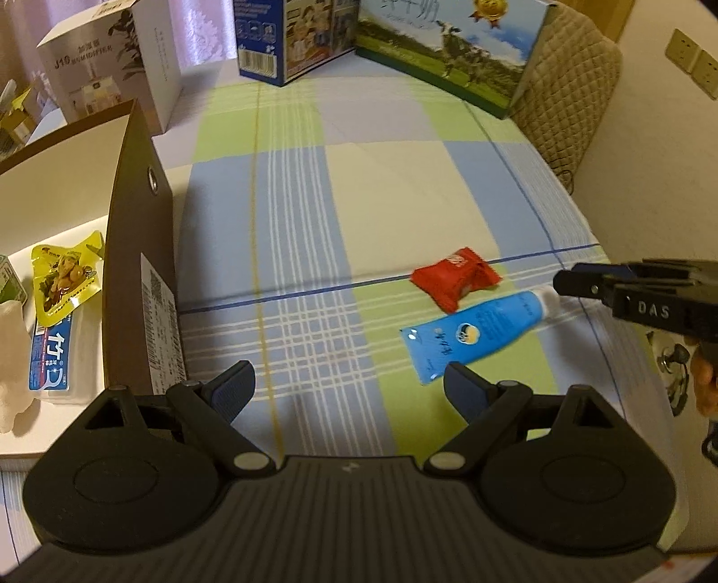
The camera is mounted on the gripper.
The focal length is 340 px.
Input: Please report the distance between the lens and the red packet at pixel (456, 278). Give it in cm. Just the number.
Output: 24.6
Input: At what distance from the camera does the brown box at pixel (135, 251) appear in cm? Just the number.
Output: 15.8
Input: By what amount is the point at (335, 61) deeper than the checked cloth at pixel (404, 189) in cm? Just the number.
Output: 13.2
